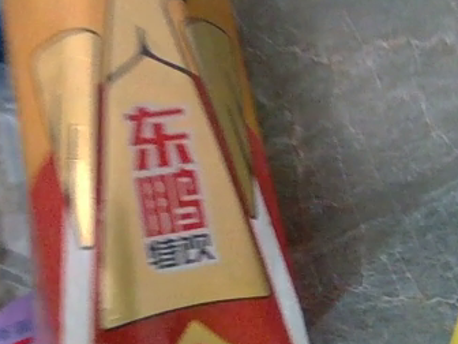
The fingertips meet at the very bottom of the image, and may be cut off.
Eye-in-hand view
Tell me whether the jaws would still fall short of the gold-and-red bottle at column 151, row 190 once pushed 80 millimetres along their axis. Write 1 for yes and 0 for no. 0
Relative to the gripper, how far over to the left or right is the gold-and-red bottle at column 151, row 190 (millimeters)? 7 to the left
